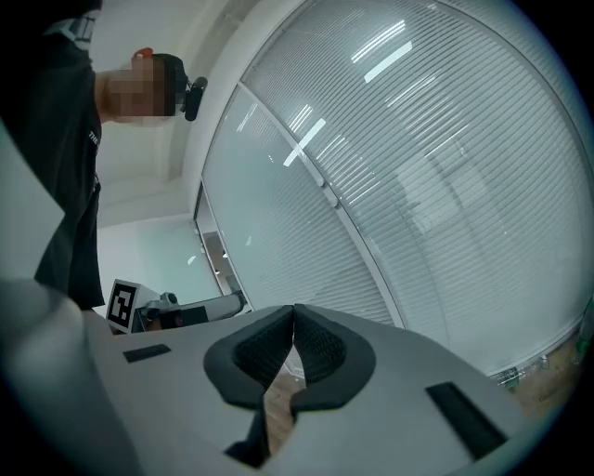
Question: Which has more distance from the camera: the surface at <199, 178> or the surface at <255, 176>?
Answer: The surface at <199, 178>

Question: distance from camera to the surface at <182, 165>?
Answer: 2.02 m

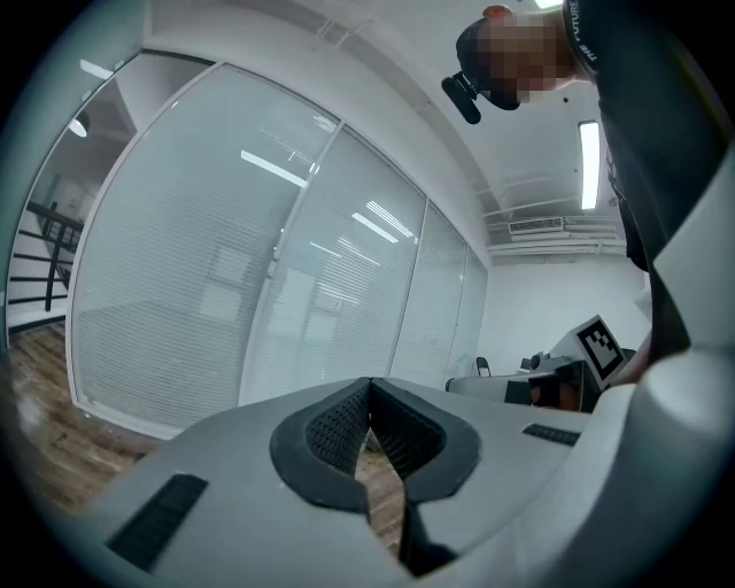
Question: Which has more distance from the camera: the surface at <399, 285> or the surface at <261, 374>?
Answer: The surface at <399, 285>

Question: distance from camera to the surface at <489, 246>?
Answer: 2.82 m

